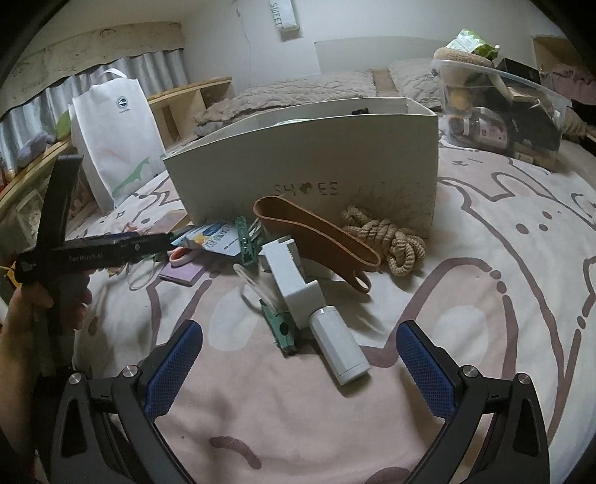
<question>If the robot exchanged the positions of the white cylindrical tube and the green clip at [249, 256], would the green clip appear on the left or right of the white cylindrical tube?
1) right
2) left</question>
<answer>1</answer>
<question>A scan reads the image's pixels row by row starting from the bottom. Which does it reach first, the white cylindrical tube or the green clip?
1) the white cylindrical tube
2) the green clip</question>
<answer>1</answer>
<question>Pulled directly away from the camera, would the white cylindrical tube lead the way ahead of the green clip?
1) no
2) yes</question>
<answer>1</answer>
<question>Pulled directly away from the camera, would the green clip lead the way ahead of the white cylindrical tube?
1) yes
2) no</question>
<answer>1</answer>
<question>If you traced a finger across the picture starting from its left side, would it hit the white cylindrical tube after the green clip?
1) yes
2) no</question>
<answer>1</answer>
